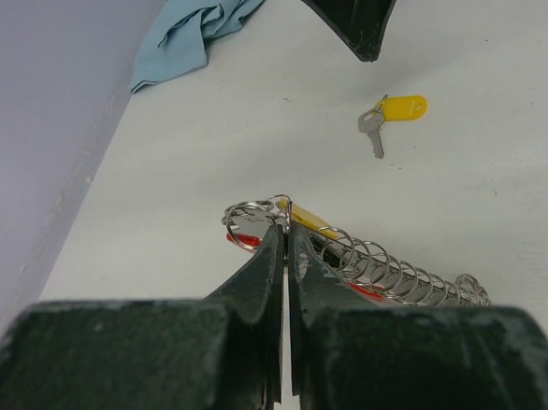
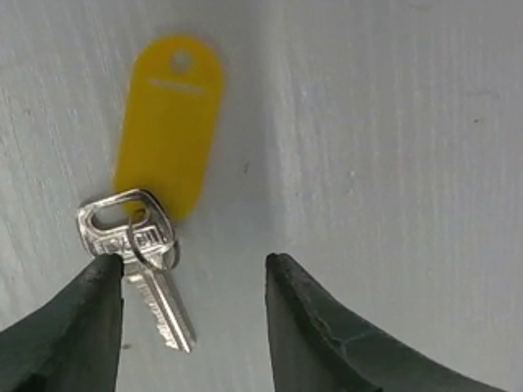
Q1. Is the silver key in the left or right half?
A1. Left

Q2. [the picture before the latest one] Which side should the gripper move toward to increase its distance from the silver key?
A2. Left

